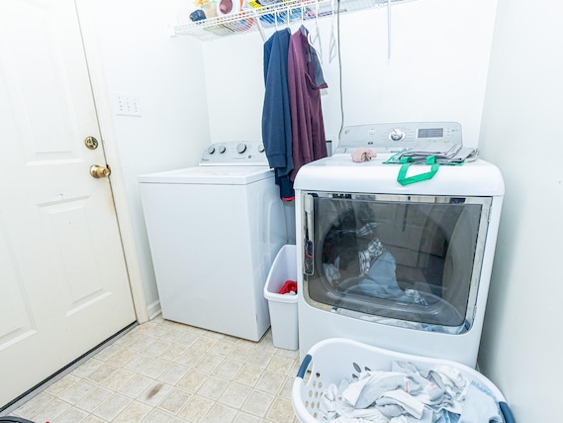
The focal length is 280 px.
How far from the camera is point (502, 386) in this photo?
938 mm

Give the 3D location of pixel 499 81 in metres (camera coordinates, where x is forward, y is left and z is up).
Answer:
(1.22, -0.98, 0.58)

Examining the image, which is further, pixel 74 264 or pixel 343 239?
pixel 74 264

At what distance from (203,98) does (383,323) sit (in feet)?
6.14

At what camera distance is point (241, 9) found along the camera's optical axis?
150 centimetres

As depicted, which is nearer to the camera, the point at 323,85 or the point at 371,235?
the point at 371,235

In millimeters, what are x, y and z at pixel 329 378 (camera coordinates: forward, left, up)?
(1096, -192, -655)

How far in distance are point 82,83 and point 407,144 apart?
63.0 inches

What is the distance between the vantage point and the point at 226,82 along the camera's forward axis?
203 cm

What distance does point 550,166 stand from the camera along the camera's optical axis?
0.72 meters

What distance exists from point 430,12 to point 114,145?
1799 mm

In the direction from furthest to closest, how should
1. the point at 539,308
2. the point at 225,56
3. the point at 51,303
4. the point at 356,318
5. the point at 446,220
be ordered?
1. the point at 225,56
2. the point at 51,303
3. the point at 356,318
4. the point at 446,220
5. the point at 539,308

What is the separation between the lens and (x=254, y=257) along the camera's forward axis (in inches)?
54.6

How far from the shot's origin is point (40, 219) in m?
1.27

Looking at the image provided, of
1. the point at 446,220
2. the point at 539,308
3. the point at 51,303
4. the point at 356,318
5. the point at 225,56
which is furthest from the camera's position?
the point at 225,56

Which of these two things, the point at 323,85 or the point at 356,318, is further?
the point at 323,85

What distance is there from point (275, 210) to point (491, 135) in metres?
1.12

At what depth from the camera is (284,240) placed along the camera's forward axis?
5.61 feet

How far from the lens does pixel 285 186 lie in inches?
58.7

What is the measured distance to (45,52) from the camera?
1.26 metres

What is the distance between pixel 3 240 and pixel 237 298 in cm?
98

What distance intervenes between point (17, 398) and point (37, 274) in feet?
1.67

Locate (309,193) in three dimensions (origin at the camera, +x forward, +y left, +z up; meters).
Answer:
(1.04, -0.10, 0.07)
